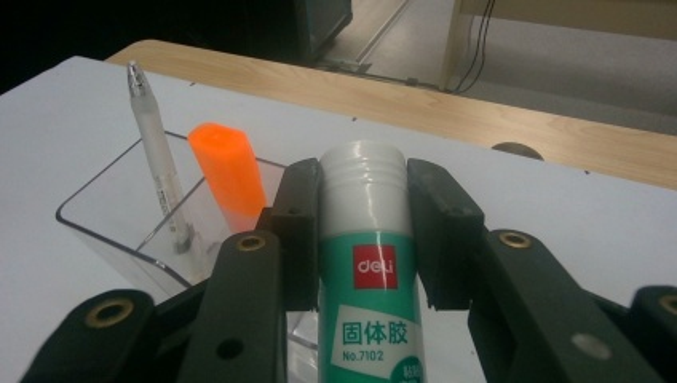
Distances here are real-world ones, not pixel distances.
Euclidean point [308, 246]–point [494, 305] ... 0.040 m
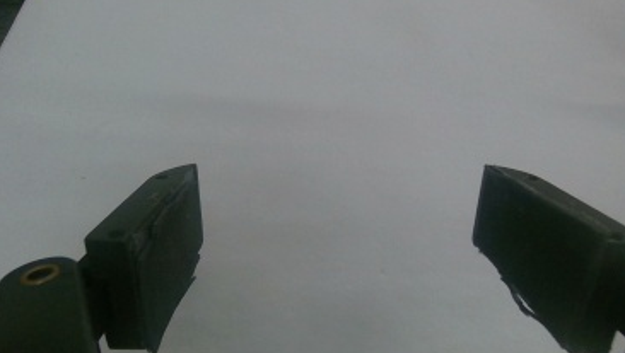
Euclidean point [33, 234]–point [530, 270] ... 0.147 m
